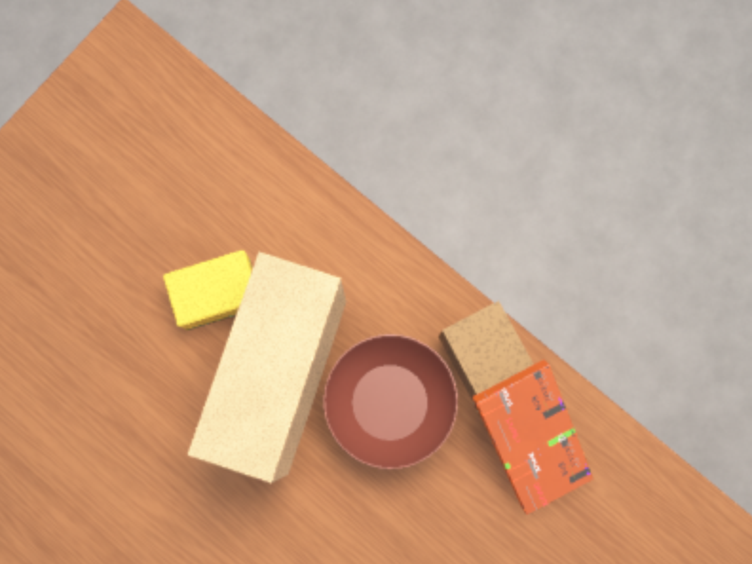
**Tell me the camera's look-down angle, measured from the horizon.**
Around 80°.

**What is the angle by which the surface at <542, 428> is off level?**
Around 31°.

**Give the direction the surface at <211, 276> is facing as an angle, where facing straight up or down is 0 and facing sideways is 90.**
Around 0°.

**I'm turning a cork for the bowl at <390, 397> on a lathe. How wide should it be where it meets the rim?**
Around 13.0 centimeters.

